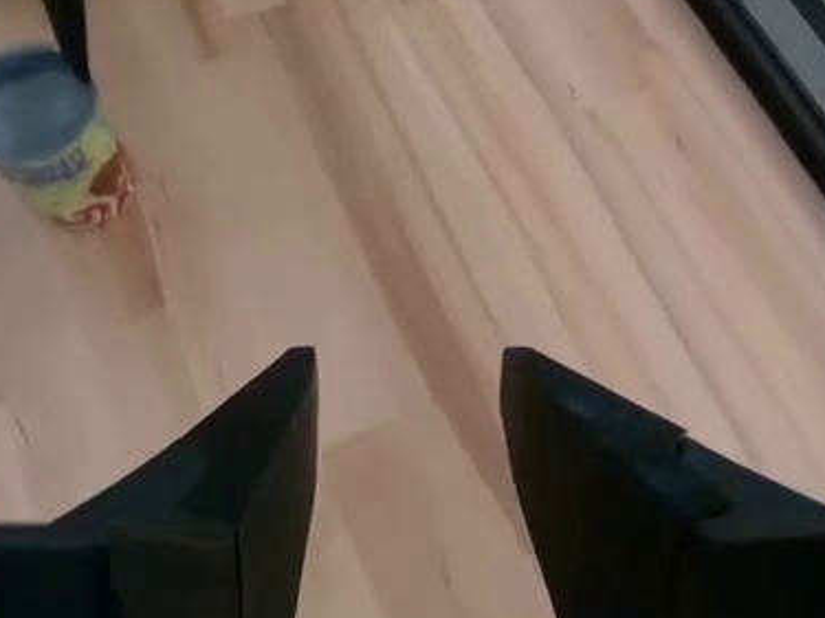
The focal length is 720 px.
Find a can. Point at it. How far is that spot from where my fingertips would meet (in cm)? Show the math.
Where the fingertips would meet: pixel (419, 374), depth ≈ 10.9 cm
Can: pixel (36, 128), depth ≈ 33.6 cm
Ahead = object depth − fingertip depth = 33.6 − 10.9 = 22.7 cm
Right of the fingertips ≈ -15.9 cm
Down from the fingertips ≈ -7.7 cm
Straight-line distance = √(ahead² + right² + down²) = √(22.7² + (-15.9)² + (-7.7)²) = 28.8 cm
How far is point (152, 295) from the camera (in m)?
0.389
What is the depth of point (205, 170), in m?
0.418
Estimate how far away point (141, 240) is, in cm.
40.1
